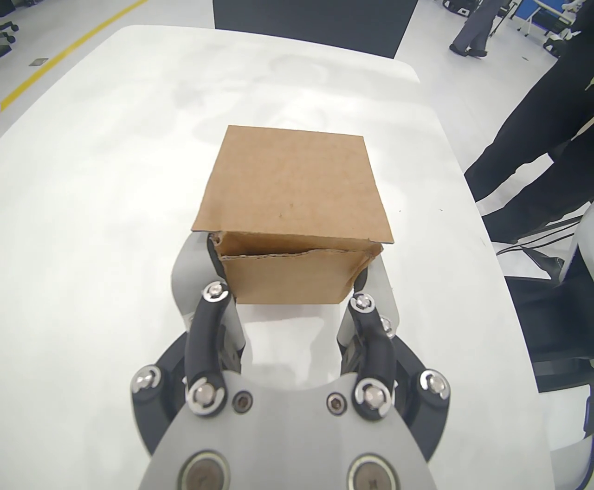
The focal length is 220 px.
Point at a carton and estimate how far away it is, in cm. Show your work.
Position in the image: (289, 194)
Edges: (198, 212), (389, 225)
Apparent size = √((389 − 198)² + (225 − 212)²) = 191 px
Actual size ≈ 8.1 cm
Depth = focal length × actual size / apparent size = 220 × 8.1 / 191 = 9.3 cm
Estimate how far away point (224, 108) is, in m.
0.298
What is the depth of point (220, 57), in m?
0.363
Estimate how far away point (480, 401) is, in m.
0.158
